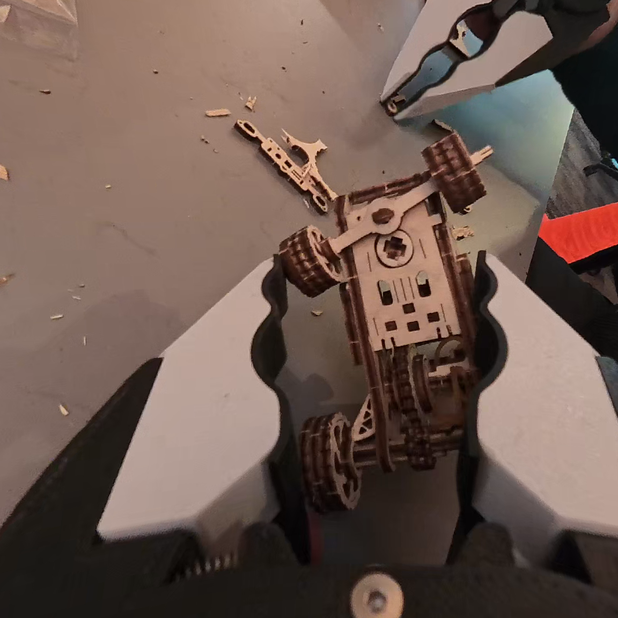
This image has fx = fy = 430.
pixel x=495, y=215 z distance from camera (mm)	309
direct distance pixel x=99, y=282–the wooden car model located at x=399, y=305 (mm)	101
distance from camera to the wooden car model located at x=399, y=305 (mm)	139
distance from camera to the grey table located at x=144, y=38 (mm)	195
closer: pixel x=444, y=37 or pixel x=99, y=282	pixel x=99, y=282
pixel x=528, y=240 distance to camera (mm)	325
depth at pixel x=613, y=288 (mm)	2107
